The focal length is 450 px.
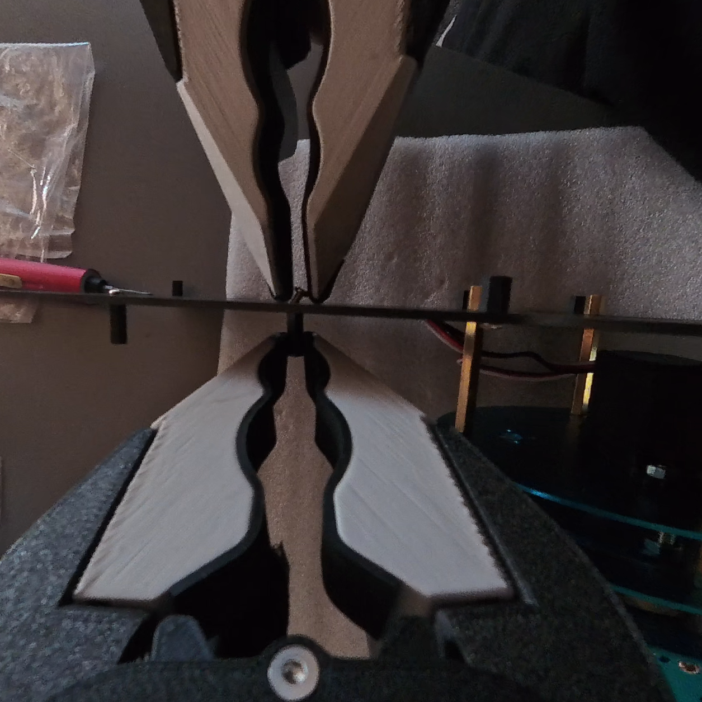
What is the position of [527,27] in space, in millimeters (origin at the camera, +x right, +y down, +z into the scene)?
(88, -164, 256)

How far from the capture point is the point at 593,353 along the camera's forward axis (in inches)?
8.10

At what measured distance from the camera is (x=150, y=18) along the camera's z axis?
0.120m

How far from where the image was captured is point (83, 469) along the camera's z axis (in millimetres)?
236

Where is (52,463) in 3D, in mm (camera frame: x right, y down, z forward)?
(-172, 66, 237)

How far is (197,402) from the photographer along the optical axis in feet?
0.321

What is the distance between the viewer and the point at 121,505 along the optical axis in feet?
0.232

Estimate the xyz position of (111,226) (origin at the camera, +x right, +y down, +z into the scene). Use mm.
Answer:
(-139, -71, 252)

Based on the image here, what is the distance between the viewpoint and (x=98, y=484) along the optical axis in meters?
0.074

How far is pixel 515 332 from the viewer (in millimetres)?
227

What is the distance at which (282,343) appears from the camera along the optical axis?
13.1 cm

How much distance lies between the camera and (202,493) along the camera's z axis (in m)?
0.075

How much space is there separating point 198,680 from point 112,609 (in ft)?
0.060

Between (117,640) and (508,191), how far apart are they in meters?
0.240
